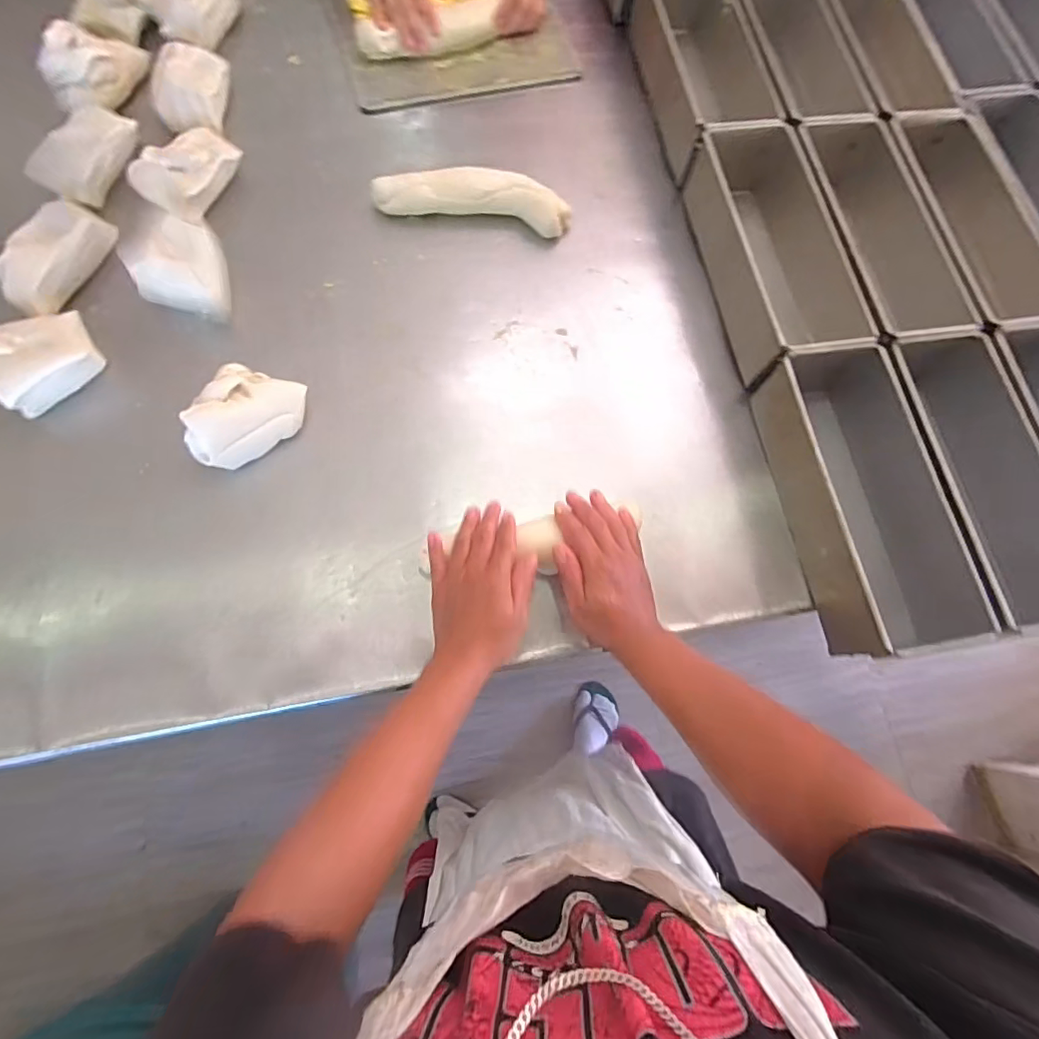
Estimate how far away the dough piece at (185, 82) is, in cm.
67.2
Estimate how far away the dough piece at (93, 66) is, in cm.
66.5
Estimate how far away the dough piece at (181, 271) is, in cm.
59.6
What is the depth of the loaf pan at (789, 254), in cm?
66.0
